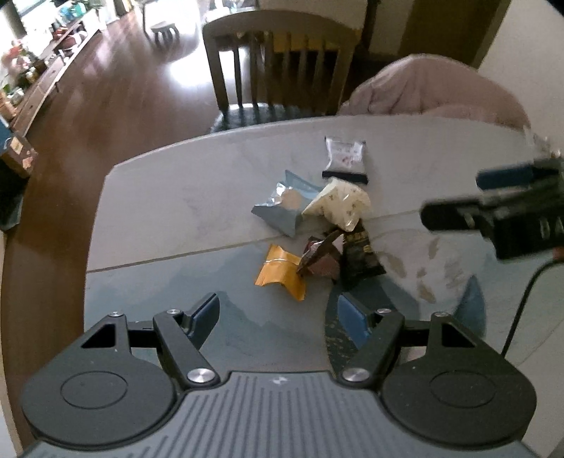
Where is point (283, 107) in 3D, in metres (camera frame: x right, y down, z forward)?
(0.017, -0.448, 0.851)

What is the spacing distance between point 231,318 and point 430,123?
0.48m

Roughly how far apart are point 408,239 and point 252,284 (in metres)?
0.21

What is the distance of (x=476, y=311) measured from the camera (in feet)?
0.92

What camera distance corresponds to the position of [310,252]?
0.27 m

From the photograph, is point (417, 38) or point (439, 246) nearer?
point (439, 246)

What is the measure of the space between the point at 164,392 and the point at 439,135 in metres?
0.52

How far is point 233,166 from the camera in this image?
1.171ft

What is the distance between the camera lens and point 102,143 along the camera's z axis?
1356 millimetres

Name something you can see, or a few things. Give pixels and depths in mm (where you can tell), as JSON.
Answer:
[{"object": "clear plastic bag", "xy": [341, 202]}, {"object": "orange packet", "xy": [280, 272], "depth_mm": 274}, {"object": "grey table", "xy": [177, 218], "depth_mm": 326}]

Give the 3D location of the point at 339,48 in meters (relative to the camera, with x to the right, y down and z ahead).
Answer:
(0.176, -0.536, 0.607)

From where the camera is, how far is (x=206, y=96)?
4.928ft

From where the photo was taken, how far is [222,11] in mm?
1947

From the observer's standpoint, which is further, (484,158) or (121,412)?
(484,158)

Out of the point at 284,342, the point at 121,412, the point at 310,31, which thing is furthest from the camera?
the point at 310,31

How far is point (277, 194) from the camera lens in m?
0.33

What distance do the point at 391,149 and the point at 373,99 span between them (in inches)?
14.76

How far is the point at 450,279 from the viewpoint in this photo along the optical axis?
0.30 m
